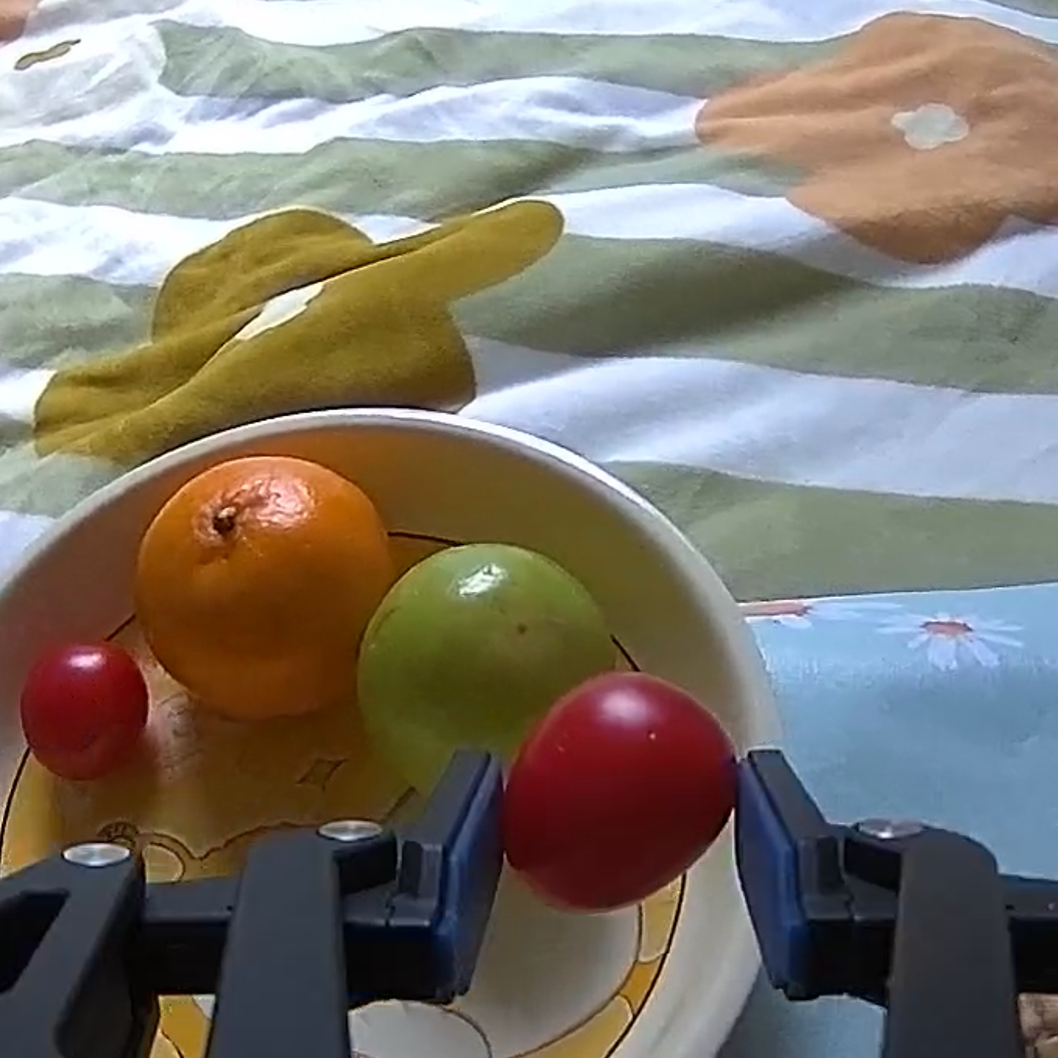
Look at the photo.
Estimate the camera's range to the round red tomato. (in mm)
around 135 millimetres
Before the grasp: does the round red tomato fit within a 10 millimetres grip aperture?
no
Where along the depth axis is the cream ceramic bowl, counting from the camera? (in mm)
around 238 millimetres
